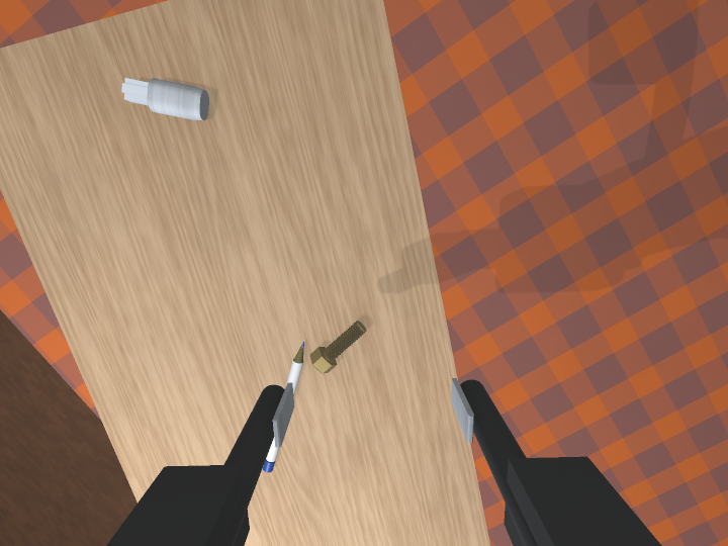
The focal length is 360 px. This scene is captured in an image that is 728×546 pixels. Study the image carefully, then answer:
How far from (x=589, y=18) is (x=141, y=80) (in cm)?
26.4

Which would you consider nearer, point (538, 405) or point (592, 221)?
point (592, 221)

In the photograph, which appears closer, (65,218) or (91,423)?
(65,218)

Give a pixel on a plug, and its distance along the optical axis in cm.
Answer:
(168, 98), 20.3 cm

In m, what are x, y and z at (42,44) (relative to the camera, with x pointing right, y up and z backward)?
(-0.188, 0.134, -0.210)

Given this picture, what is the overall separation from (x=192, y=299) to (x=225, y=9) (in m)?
0.177

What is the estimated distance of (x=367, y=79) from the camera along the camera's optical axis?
21.2cm

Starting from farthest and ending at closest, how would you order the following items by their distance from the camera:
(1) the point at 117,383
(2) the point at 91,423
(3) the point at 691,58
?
(2) the point at 91,423
(1) the point at 117,383
(3) the point at 691,58

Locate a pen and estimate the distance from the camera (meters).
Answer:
(294, 378), 0.246 meters

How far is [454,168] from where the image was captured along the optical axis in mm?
222

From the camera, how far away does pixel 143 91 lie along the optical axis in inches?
8.01

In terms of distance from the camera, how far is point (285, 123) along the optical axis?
0.714 ft

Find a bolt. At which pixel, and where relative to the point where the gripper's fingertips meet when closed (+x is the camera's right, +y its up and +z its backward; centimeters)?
[329,353], offset (-2.7, -0.3, -8.8)

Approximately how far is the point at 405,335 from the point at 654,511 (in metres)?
0.241

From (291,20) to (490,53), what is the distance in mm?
117

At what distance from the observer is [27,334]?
250 mm

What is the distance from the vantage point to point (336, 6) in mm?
204

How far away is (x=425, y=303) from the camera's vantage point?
0.241 meters

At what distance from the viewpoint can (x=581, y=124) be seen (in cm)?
21.6

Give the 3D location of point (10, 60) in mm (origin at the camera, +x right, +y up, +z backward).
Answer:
(-209, 126, -212)
